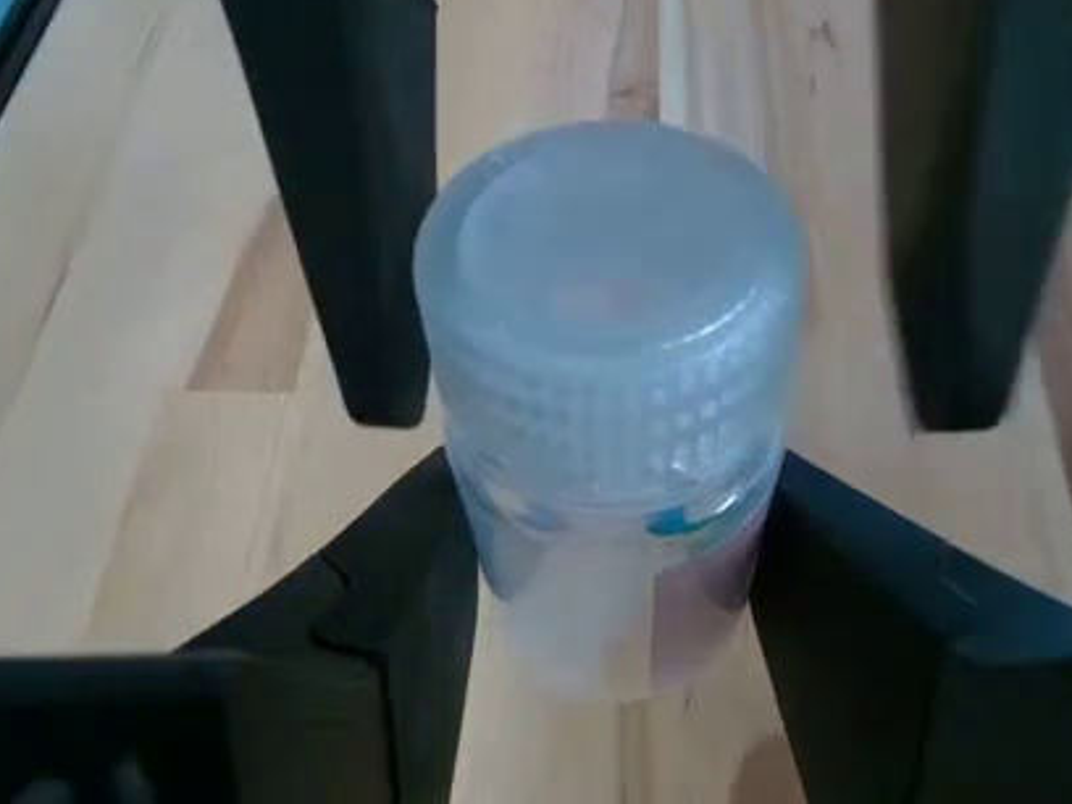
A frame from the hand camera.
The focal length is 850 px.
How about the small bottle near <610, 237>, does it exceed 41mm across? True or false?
false
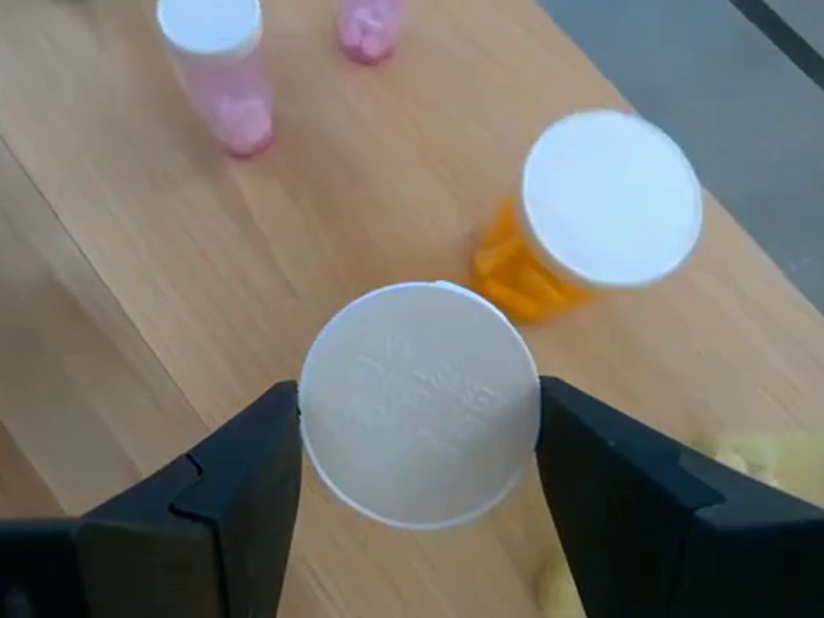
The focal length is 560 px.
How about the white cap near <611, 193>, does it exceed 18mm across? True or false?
true
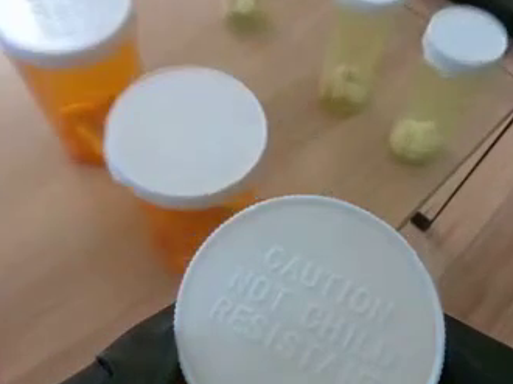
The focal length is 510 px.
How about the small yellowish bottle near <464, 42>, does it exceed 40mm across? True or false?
false
